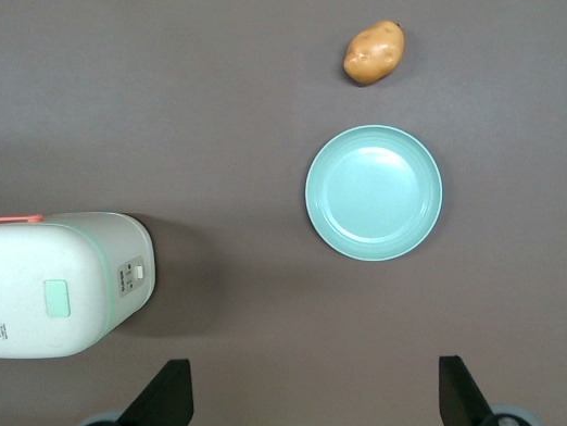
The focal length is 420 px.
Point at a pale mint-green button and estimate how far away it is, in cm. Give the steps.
Location: (54, 287)
Edge pixels: (57, 280), (57, 316)
Apparent span = 316 − 280 = 36 px
True span ≈ 4.2 cm
Depth = focal length × true span ÷ apparent span = 420 × 4.2 ÷ 36 = 49.0 cm
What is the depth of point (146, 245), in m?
0.614
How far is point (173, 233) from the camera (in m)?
0.647
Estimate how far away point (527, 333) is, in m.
0.651
